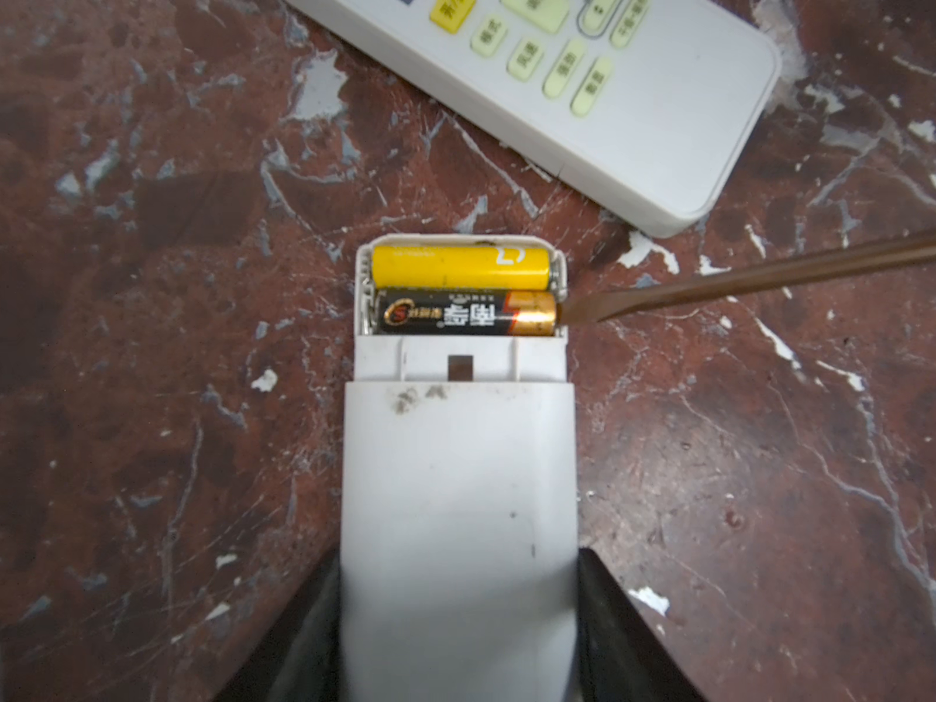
- from the fingertips to the white remote control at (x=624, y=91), what's the x, y, z offset in centimetres? axes are x right, y up, z backward.
= [4.1, 11.1, -0.4]
